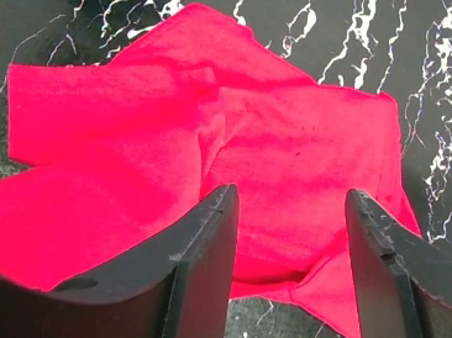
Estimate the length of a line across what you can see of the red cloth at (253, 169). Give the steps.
Actual size ≈ 32.2 cm
Opposite edges: (10, 128), (406, 196)
Size in the image = √((406 − 10)² + (196 − 128)²) = 402 px
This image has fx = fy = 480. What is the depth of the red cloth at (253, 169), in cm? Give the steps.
Distance from the camera = focal length × actual size / size in the image = 480 × 32.2 / 402 = 38.4 cm
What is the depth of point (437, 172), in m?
0.49
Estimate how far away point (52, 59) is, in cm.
36.5
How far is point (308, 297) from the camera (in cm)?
37.7
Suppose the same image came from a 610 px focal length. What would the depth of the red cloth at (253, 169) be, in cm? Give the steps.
Distance from the camera = focal length × actual size / size in the image = 610 × 32.2 / 402 = 48.9 cm
